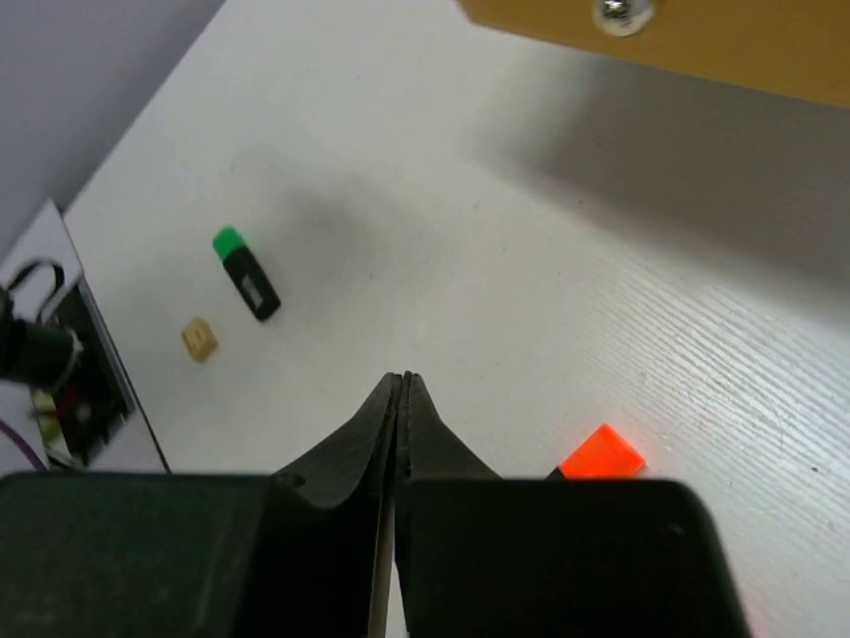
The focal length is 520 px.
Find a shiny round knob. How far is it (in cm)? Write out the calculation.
Pixel: (620, 19)
Opposite edges: (594, 18), (650, 18)
Size in pixels = 650 - 594 = 56 px
Physical size ≈ 1.8 cm
Distance from the camera = focal length × physical size / size in pixels = 520 × 1.8 / 56 = 16.7 cm
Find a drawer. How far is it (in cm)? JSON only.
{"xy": [786, 47], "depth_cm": 16.2}
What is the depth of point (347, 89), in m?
0.46
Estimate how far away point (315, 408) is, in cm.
35.9
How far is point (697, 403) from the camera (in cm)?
24.7
